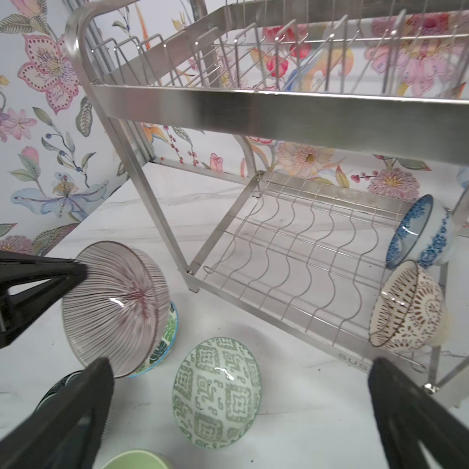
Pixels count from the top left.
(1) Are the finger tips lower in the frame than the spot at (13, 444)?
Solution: Nope.
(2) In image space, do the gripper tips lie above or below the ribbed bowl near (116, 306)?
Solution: In the picture, the gripper tips are below the ribbed bowl near (116, 306).
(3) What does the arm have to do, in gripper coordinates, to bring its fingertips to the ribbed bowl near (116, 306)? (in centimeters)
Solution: It's 12.8 centimeters left, 11.4 centimeters down and 15.2 centimeters forward.
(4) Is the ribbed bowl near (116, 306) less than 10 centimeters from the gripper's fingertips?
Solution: nope
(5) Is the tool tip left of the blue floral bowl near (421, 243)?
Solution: yep
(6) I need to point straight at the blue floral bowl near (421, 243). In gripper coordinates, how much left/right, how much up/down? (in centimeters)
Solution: Go 24.5 centimeters right and 9.0 centimeters down.
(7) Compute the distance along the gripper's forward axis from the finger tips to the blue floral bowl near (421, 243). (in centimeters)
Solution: I'd say 23.1 centimeters.
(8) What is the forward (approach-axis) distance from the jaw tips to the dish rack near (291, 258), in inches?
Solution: About 14.2 inches, forward only.
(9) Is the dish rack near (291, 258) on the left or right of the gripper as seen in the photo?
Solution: Hmm, right.
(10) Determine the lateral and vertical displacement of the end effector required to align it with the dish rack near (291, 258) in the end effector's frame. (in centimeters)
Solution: The sideways and vertical offset from the gripper's axis to the dish rack near (291, 258) is 10.8 centimeters right and 19.9 centimeters down.
